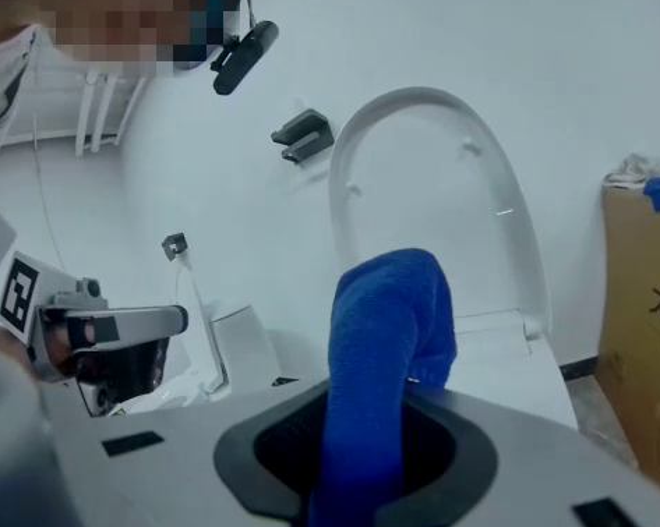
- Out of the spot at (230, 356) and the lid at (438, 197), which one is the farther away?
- The spot at (230, 356).
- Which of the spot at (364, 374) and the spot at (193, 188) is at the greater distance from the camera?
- The spot at (193, 188).
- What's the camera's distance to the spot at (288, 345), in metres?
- 0.996 m.
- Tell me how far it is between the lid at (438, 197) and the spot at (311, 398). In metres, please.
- 0.405 m.
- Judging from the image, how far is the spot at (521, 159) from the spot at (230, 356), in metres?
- 1.031 m.
